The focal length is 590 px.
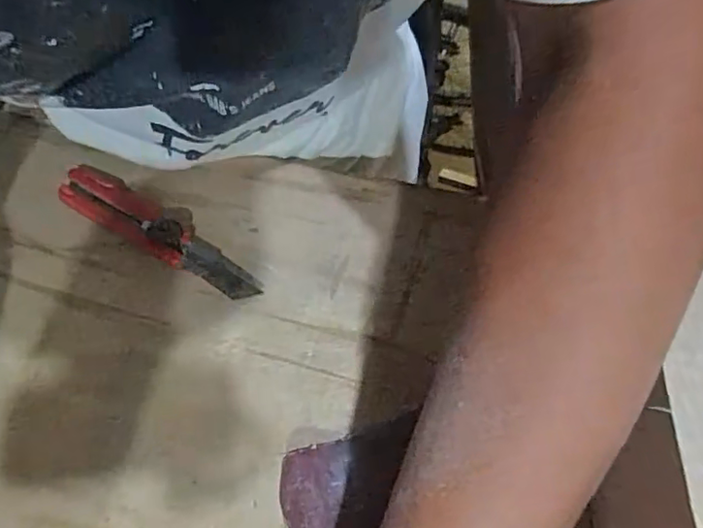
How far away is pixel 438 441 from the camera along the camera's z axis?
7.54 inches

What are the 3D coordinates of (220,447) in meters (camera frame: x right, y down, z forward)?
(-0.068, 0.096, 0.308)

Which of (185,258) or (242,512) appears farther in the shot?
(185,258)

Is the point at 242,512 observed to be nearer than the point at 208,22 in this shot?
No

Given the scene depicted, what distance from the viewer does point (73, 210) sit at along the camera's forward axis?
42.0 cm

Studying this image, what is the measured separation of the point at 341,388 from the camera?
327 millimetres

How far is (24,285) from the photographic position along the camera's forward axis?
1.254 ft

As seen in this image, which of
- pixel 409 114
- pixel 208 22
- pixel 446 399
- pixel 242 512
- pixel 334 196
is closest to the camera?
pixel 446 399

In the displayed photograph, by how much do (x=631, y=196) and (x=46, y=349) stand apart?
1.056ft

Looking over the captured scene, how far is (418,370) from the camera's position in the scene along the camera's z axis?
327 millimetres

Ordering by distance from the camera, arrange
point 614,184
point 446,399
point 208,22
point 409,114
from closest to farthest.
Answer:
point 614,184 < point 446,399 < point 208,22 < point 409,114

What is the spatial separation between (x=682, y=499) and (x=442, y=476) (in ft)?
0.258

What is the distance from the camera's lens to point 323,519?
269mm

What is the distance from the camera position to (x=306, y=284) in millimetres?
377

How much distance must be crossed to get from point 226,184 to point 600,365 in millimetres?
325

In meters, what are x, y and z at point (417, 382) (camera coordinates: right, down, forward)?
(0.036, 0.065, 0.323)

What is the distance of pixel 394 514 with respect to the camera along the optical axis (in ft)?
0.662

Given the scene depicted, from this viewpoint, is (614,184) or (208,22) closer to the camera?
(614,184)

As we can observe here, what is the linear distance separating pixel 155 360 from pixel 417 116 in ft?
1.191

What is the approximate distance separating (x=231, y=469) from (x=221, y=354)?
0.069 meters

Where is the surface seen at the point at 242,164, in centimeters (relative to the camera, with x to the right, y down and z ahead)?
(-8.4, -7.7, 45.7)

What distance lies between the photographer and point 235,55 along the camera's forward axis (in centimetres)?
27.8

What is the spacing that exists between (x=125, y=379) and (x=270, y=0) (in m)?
0.215
